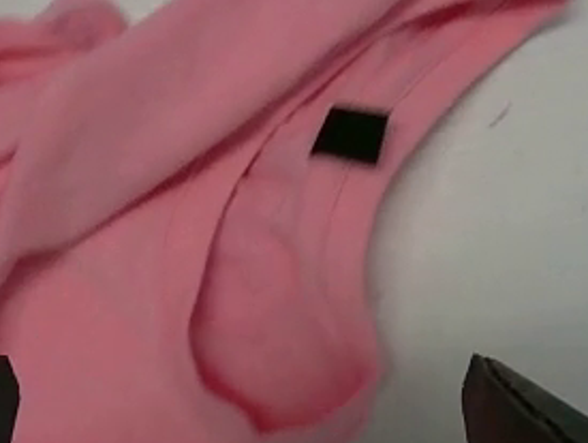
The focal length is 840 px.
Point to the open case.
I can't find the open case in this picture.

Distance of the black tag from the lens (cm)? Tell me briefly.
I'd say 24.5 cm.

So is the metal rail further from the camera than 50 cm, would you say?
I don't see a metal rail.

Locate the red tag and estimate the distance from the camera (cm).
I can't answer that: there isn't a red tag in the photo.

